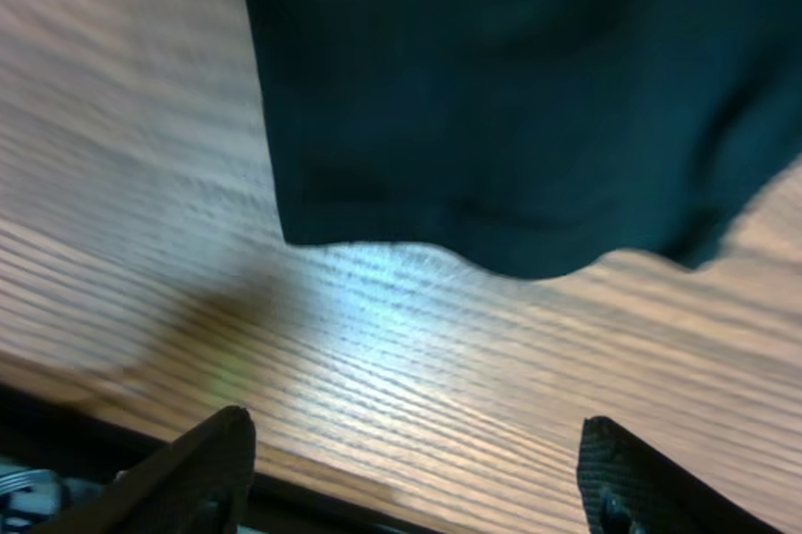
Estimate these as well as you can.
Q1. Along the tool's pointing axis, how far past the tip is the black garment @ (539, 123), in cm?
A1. Estimated 7.6 centimetres.

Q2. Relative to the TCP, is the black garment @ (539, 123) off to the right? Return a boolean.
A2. True

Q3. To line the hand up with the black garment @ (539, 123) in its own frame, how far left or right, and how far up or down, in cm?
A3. Go 3.5 centimetres right and 4.4 centimetres up.

